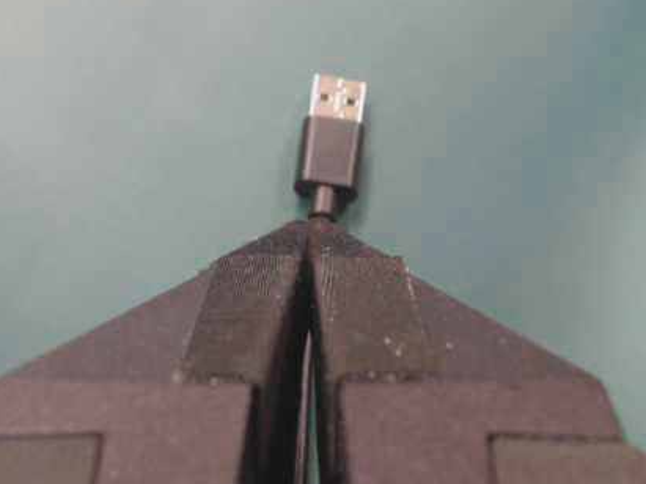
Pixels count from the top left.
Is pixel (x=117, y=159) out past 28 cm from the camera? no
